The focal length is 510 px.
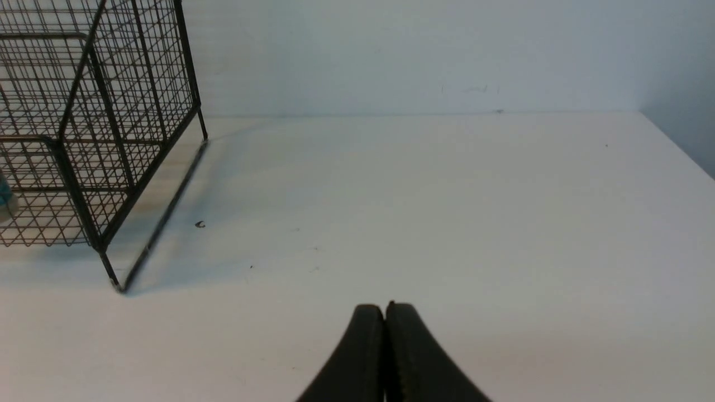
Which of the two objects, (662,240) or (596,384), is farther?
(662,240)

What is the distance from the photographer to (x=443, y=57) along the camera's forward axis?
0.549m

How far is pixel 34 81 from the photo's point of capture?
54.4cm

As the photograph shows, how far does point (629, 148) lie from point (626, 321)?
0.816ft

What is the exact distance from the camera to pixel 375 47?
542 millimetres

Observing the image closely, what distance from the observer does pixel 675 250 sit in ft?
1.246

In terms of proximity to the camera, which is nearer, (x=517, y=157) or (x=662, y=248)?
(x=662, y=248)

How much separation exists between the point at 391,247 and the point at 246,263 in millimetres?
111

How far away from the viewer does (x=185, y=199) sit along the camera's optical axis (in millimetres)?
453

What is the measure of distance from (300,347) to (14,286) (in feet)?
0.725

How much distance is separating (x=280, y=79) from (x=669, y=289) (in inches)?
16.61

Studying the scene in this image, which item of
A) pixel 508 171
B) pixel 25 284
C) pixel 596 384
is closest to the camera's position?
pixel 596 384

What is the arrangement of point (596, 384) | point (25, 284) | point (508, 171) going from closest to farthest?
point (596, 384)
point (25, 284)
point (508, 171)

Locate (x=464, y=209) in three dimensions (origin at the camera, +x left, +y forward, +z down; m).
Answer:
(-0.082, 0.429, 0.000)

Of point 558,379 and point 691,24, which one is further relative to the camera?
point 691,24

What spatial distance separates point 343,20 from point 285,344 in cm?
35.1

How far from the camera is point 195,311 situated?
0.340 meters

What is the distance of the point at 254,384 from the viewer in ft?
0.953

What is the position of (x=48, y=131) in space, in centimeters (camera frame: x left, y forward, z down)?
(33.7, 53.7, -8.3)

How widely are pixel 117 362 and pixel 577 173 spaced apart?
405 mm

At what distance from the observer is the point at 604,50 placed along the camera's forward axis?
54.4cm

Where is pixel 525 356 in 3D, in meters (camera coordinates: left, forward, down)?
(-0.093, 0.302, 0.087)

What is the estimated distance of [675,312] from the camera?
32.9 centimetres
